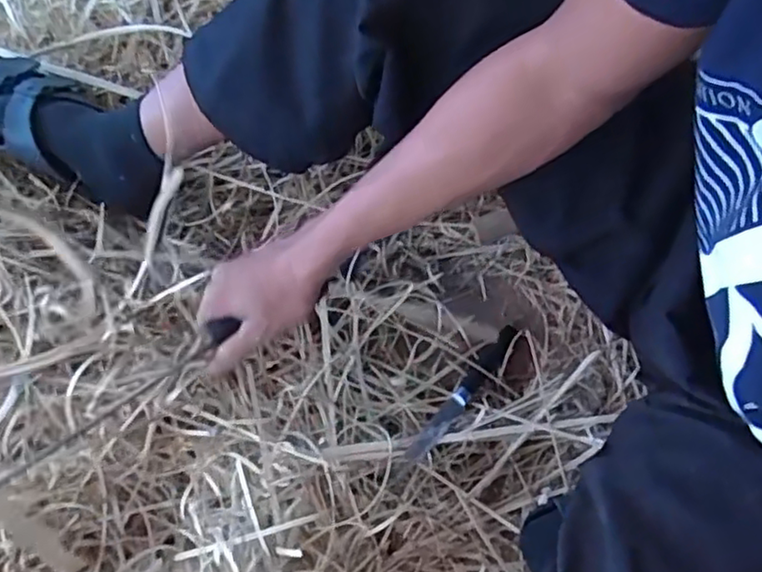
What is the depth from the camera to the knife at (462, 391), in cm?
69.1
